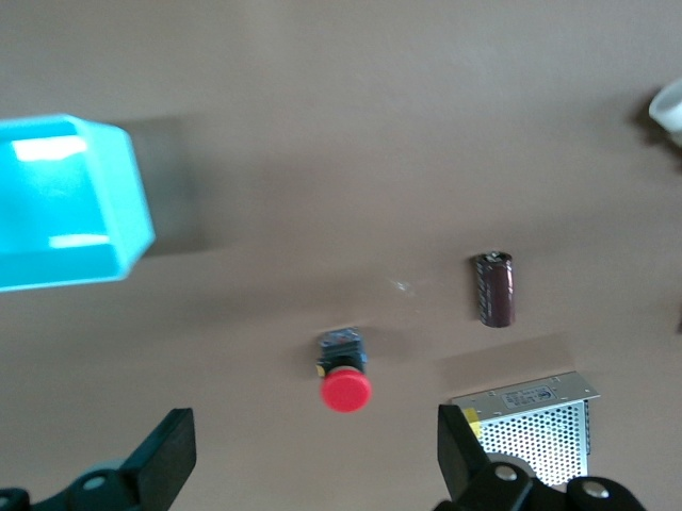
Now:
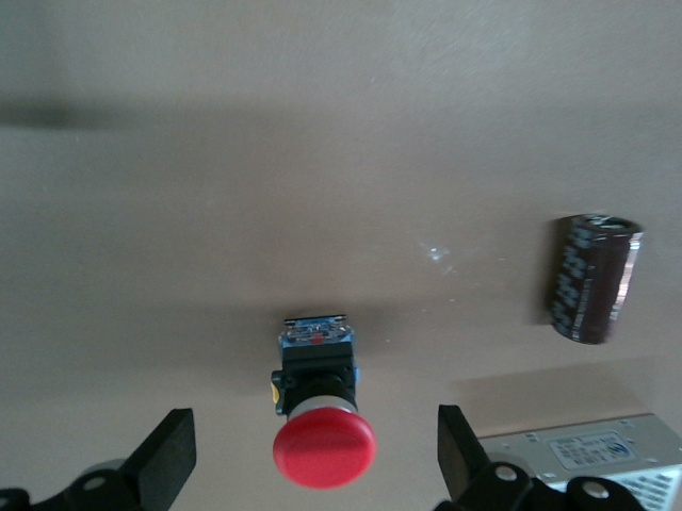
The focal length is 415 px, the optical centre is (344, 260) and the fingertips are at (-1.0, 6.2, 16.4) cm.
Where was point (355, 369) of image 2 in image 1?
[361, 354]
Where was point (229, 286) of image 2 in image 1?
[290, 318]
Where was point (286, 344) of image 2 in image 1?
[324, 345]
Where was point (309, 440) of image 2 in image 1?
[337, 386]
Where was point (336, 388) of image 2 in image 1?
[351, 362]
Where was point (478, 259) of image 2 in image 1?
[428, 286]
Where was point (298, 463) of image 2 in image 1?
[333, 399]
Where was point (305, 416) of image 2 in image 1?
[334, 375]
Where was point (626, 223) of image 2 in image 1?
[505, 256]
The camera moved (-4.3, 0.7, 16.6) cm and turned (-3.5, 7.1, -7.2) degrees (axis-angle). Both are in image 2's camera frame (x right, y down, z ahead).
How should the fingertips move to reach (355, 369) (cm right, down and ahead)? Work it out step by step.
In image 1: (361, 354)
Lens distortion: small
Corrected for the turn = (361, 354) rotated by (3.5, -7.1, 7.2) degrees = (299, 326)
Parallax in x = 299 - 355 = -56 px
Pixels from centre = 299 - 344 = -45 px
Depth = (focal length · move right - pixels from centre · move ahead) / parallax = (415 · (-4.3) - (-45) · 16.6) / (-56) = (-1784.5 - (-747)) / (-56) = -1037.5 / (-56) = 18.5 cm
Right of the camera = (x - centre x) · depth / focal length = (355 - 344) · 18.5 / 415 = 0.5 cm
Down from the camera = (y - centre y) · depth / focal length = (369 - 260) · 18.5 / 415 = 4.9 cm
Offset = (right, down, depth) - fingertips = (0.5, 4.9, 18.5) - (-1.0, 6.2, 16.4) = (1.5, -1.3, 2.1) cm
Between the fingers? no
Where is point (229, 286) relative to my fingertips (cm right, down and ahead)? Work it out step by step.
In image 1: (290, 318)
Lens distortion: small
Corrected for the turn = (290, 318) rotated by (3.5, -7.1, 7.2) degrees = (232, 283)
Parallax in x = 232 - 229 = 3 px, too small to triangulate
Depth by eye ≈ 20.2 cm
Right of the camera = (x - centre x) · depth / focal length = (229 - 344) · 20.2 / 415 = -5.6 cm
Down from the camera = (y - centre y) · depth / focal length = (286 - 260) · 20.2 / 415 = 1.3 cm
Offset = (right, down, depth) - fingertips = (-5.6, 1.3, 20.2) - (-1.0, 6.2, 16.4) = (-4.6, -4.9, 3.8) cm
Between the fingers? no
